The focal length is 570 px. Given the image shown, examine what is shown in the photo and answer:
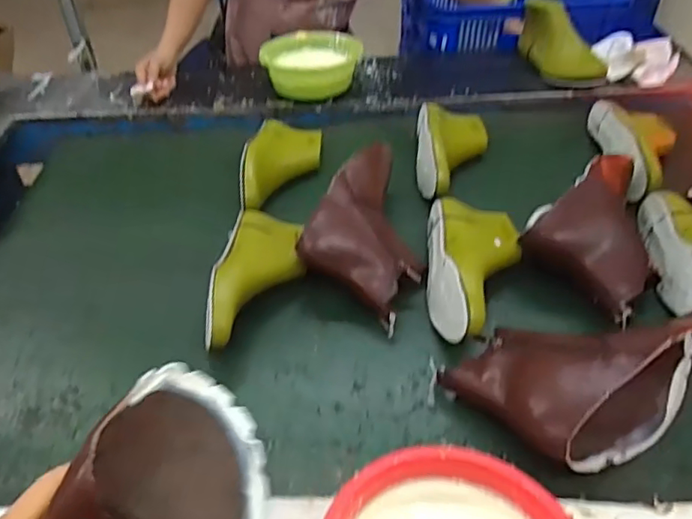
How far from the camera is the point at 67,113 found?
3.524 feet

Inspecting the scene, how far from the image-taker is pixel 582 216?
701mm

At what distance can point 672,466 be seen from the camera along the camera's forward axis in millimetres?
560

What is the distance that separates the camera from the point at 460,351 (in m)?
0.66

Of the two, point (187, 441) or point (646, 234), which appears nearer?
point (187, 441)

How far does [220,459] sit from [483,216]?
0.54 metres

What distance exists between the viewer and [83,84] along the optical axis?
3.840 feet

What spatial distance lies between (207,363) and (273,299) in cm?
12.7

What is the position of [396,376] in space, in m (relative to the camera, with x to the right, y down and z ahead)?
(0.056, 0.130, 0.643)

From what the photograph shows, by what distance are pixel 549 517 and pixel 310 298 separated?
0.39 metres

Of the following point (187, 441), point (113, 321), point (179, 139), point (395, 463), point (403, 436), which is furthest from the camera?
point (179, 139)

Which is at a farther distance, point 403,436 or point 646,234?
point 646,234

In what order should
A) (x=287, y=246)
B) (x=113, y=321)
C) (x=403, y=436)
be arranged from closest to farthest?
(x=403, y=436)
(x=113, y=321)
(x=287, y=246)

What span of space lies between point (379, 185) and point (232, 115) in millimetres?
402

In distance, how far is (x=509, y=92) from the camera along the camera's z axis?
1102mm

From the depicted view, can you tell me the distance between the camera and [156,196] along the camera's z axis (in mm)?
898

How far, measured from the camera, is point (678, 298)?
70.3 centimetres

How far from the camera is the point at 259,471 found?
13.74 inches

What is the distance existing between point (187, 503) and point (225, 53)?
3.811 feet

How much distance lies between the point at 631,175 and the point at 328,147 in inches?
19.89

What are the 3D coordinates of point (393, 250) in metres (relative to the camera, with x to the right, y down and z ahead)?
(0.058, -0.012, 0.717)

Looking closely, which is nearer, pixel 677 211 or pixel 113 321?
pixel 113 321

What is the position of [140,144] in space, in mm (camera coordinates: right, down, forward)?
(-391, -219, 1044)
